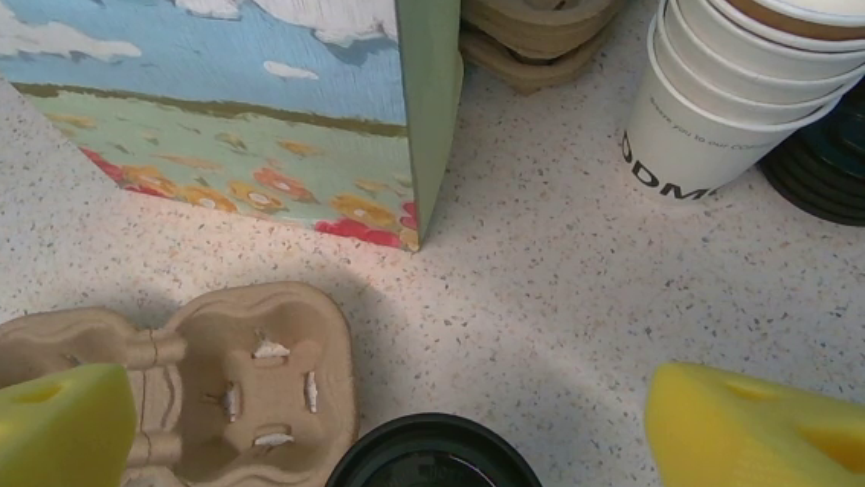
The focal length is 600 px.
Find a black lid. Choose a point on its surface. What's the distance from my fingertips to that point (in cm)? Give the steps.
Where the fingertips would meet: at (387, 393), depth ≈ 9.3 cm
Black lid: at (435, 480), depth ≈ 21.4 cm
Ahead = object depth - fingertip depth = 21.4 - 9.3 = 12.1 cm
Right of the fingertips ≈ 1.9 cm
Down from the fingertips ≈ 7.7 cm
Total distance = √(ahead² + right² + down²) = √(12.1² + 1.9² + 7.7²) = 14.5 cm
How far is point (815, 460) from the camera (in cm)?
6.2
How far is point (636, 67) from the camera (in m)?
0.41
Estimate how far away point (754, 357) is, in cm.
31.7
